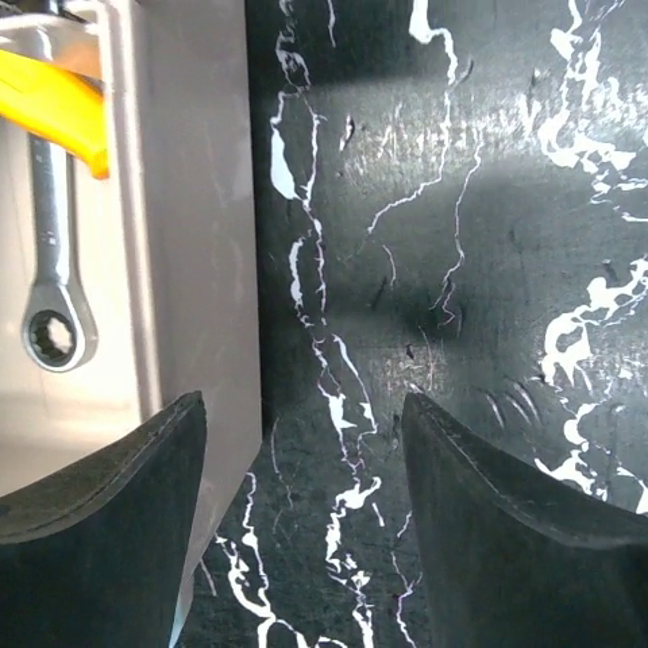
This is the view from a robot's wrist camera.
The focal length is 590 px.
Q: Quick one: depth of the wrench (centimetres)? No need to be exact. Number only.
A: 27
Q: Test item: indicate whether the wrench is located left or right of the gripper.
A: left
